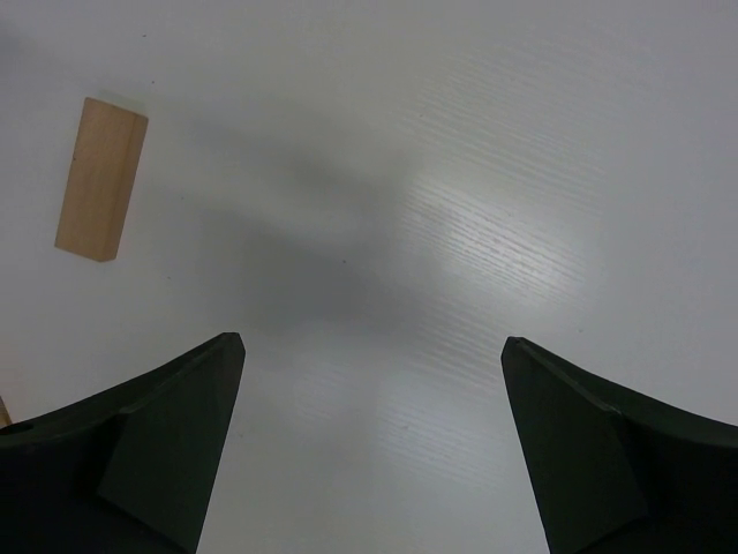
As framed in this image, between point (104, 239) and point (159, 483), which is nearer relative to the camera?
point (159, 483)

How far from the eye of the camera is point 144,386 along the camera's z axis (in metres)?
0.10

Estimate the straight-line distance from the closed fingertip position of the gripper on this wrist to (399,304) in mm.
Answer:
135

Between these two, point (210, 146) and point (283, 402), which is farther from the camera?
point (283, 402)

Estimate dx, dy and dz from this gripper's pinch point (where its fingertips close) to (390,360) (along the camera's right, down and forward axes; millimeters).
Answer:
(11, 28, 140)

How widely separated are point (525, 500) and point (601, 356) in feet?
0.36

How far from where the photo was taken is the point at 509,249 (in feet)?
0.91

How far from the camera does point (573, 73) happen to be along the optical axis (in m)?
0.26

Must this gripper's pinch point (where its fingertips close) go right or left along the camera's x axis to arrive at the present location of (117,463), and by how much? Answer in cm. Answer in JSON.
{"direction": "left", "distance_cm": 4.2}

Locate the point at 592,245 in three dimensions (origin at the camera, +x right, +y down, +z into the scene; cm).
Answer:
(13.1, -2.3, 27.4)

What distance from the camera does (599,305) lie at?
0.922ft

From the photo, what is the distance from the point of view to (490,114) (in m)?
0.26

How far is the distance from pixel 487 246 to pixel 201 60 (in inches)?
7.86

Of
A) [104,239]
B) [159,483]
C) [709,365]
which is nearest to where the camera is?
[159,483]

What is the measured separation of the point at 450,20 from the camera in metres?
0.25

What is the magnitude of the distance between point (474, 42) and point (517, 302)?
155 millimetres

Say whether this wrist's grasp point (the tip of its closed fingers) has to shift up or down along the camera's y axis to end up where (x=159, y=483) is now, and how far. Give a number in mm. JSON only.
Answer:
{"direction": "down", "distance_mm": 20}

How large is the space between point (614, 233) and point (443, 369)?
0.438 ft

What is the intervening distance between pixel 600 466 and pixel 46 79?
1.091 ft

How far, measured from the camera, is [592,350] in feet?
0.94

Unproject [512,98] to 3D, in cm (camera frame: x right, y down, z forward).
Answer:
(7.8, -10.6, 26.1)

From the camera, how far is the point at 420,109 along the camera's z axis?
0.26 meters

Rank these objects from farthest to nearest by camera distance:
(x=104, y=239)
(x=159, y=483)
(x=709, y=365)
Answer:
(x=709, y=365), (x=104, y=239), (x=159, y=483)

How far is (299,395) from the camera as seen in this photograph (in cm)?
29.4

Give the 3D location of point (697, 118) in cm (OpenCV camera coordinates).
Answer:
(18.6, -9.5, 26.1)

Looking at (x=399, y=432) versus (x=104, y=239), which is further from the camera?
(x=399, y=432)

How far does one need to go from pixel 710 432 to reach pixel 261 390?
261mm
